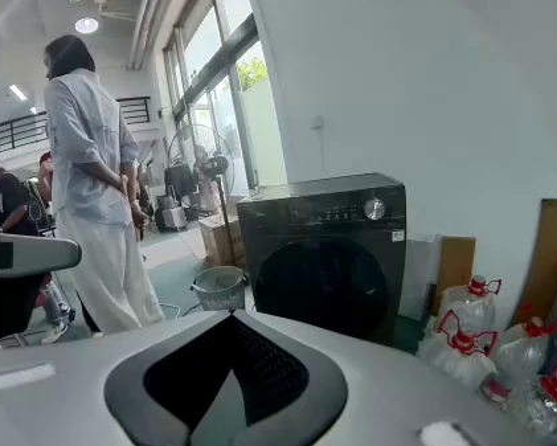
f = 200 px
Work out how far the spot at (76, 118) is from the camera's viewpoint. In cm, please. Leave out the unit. 42.8
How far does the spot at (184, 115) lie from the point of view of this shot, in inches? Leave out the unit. 142.3
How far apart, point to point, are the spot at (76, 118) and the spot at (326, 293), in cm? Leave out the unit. 114.5
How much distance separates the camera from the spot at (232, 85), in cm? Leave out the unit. 227.6
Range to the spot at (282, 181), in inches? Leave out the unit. 89.5
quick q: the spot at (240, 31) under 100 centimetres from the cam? No.
